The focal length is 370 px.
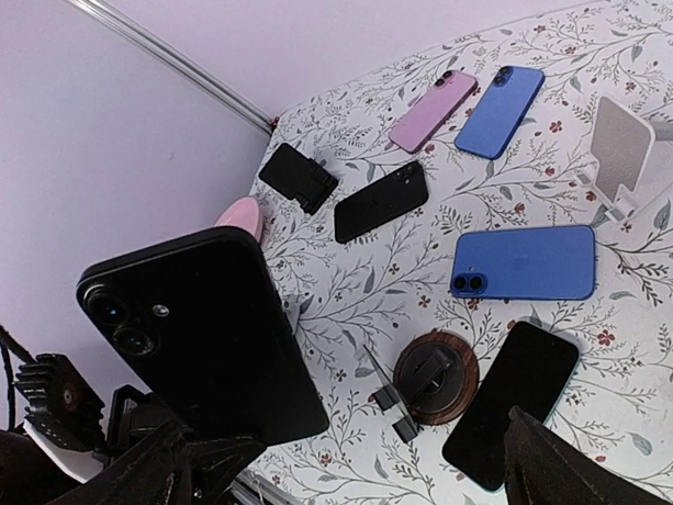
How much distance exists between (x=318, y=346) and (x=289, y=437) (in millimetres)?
280

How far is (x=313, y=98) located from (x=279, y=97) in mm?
87

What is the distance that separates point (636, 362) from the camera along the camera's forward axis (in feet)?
0.732

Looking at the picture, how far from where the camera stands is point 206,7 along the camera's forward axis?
572 millimetres

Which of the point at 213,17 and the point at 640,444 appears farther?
the point at 213,17

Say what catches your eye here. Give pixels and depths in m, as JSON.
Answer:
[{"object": "pink phone", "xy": [433, 110], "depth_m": 0.489}]

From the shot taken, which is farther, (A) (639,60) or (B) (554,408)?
(A) (639,60)

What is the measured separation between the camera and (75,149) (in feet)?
1.903

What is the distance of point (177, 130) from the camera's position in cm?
73.7

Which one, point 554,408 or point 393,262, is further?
point 393,262

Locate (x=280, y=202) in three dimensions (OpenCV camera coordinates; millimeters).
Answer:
(-102, -91, 675)

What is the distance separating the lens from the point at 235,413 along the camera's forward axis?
164mm

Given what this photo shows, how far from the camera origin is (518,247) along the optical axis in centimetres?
33.3

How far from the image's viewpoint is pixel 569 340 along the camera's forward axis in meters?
0.272

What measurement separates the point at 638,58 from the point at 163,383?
0.533m

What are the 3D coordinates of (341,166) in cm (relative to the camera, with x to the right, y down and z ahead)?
(0.9, -13.8, 59.1)

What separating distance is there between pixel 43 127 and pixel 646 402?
36.41 inches

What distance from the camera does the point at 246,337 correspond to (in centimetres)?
13.4
